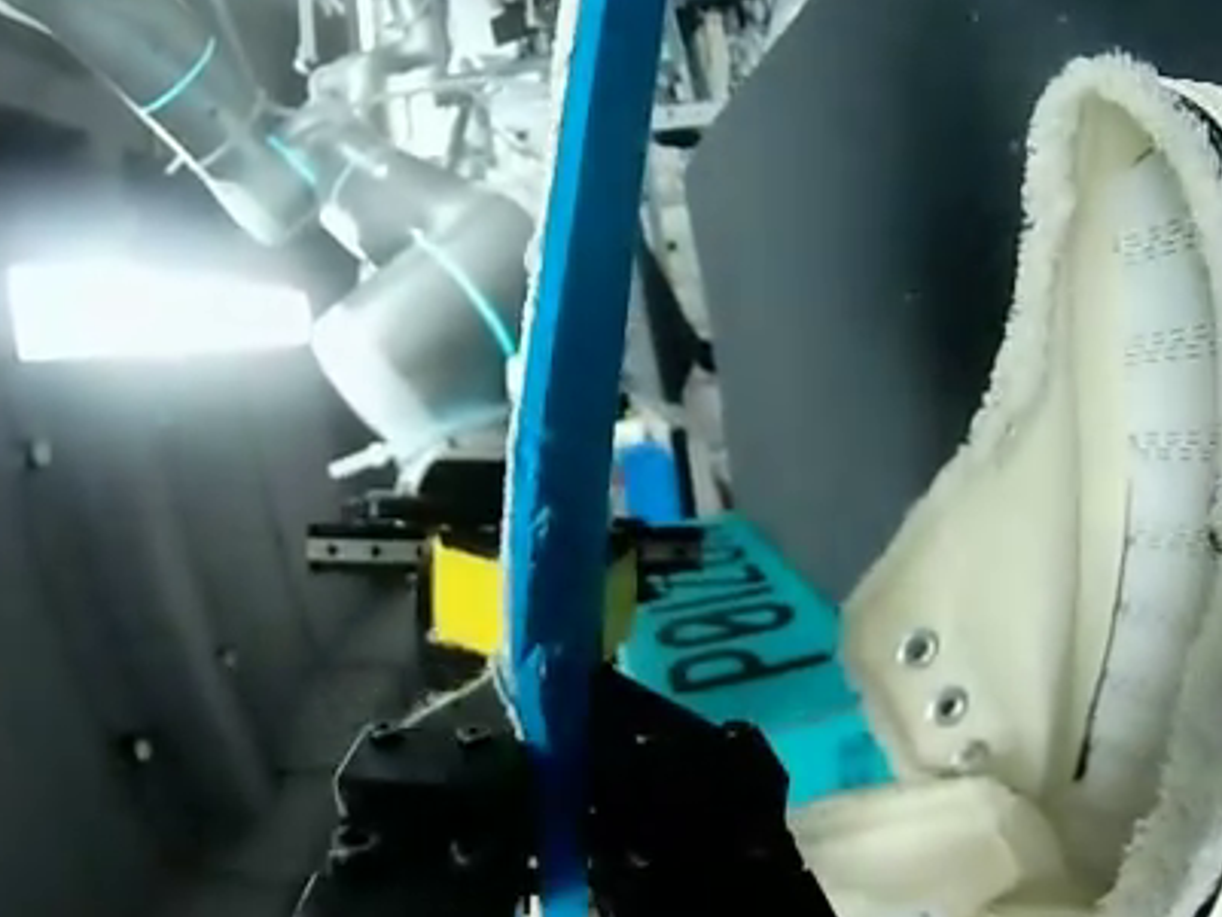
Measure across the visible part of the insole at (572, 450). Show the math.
True size ≈ 1.2 cm
Endpoints: (509, 445), (612, 454)
Size in pixels = √((612 − 509)² + (454 − 445)²) = 103 px
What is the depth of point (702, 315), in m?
1.277
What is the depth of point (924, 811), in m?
0.113
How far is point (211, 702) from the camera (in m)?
2.600
